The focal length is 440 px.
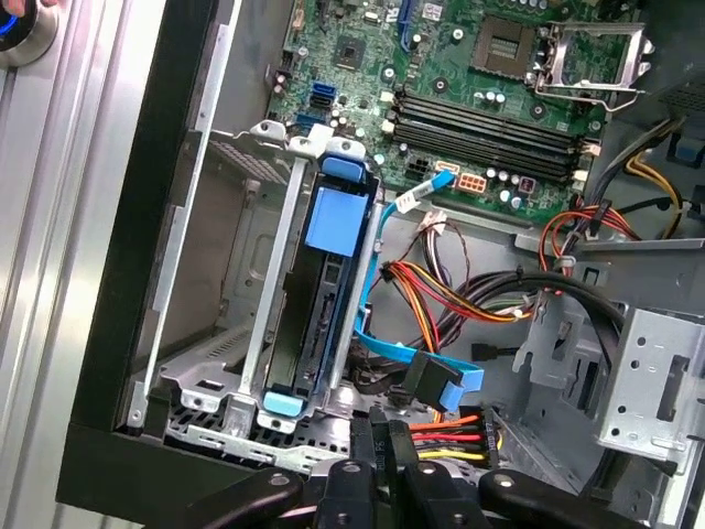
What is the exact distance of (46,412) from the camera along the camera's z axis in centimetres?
36.0

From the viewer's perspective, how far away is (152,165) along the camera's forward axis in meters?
0.17

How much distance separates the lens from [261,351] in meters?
0.20

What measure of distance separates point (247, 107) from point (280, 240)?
0.15 metres

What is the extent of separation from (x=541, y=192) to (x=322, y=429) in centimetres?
23.7

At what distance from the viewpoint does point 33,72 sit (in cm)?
34.6

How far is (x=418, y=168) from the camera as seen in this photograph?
1.051 feet

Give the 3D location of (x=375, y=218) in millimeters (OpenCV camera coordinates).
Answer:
(10, -24, 199)

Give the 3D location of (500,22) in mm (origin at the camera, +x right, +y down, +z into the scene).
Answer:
(110, -183, 319)

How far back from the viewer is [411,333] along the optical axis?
0.34 meters

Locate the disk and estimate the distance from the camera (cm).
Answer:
(321, 320), 19.6 cm

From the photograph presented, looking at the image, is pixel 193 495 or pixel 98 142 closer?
pixel 193 495

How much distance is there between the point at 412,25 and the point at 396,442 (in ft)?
1.00

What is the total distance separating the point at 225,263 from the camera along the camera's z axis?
1.093 ft

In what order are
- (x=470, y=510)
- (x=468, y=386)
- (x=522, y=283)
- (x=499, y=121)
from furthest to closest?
(x=499, y=121) > (x=522, y=283) > (x=468, y=386) > (x=470, y=510)

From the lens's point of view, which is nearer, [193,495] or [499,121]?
[193,495]

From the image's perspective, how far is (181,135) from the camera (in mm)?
174

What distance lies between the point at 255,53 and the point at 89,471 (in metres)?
0.25
